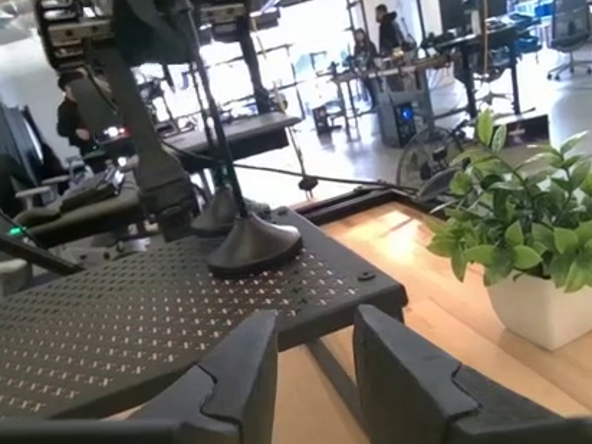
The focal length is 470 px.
Looking down the gripper's axis, the fingertips are behind the plant by two hundred fourteen millimetres.
The side-to-side move that centers the gripper on the plant is one hundred seventy-seven millimetres to the right.
